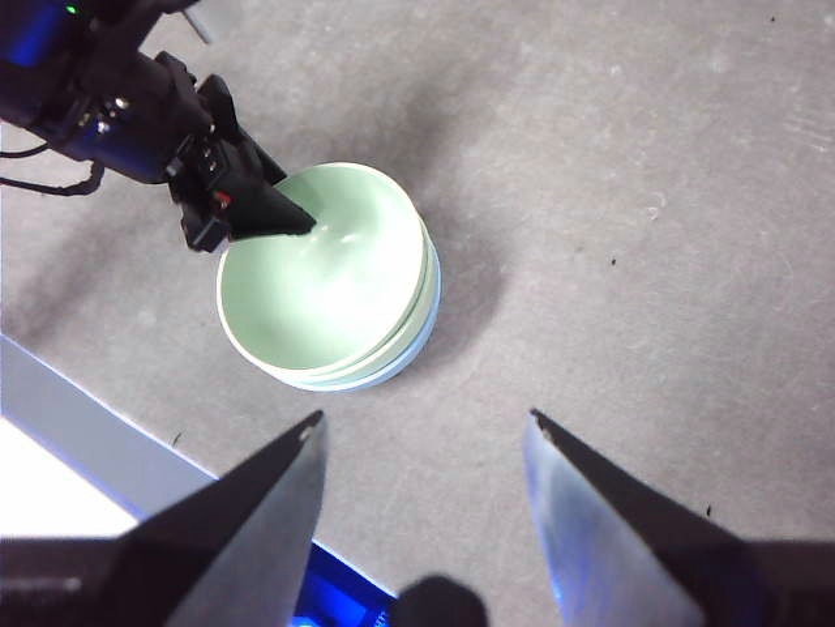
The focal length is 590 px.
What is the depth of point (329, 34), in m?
0.544
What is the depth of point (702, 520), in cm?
8.7
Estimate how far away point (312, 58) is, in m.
0.536
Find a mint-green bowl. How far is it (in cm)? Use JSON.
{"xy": [308, 303], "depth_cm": 40.5}
